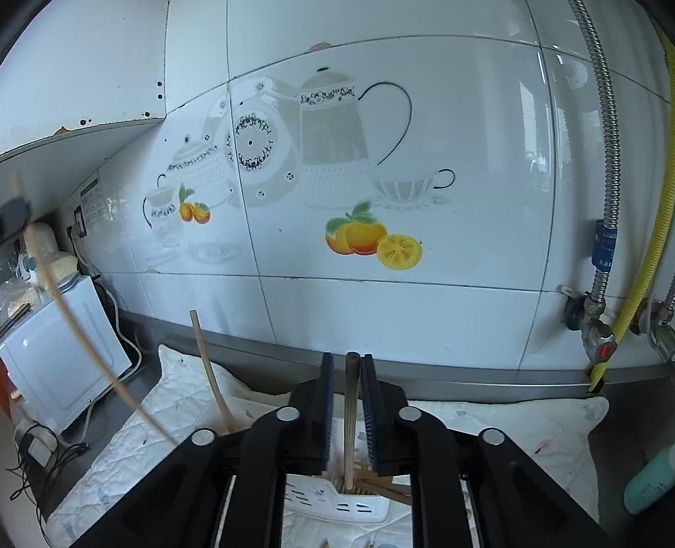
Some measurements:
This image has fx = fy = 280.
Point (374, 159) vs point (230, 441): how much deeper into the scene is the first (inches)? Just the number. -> 6.8
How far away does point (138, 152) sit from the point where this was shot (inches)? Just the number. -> 13.0
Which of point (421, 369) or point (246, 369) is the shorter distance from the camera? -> point (421, 369)
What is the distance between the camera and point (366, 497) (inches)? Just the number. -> 7.0
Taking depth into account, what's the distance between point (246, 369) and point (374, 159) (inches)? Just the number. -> 13.7
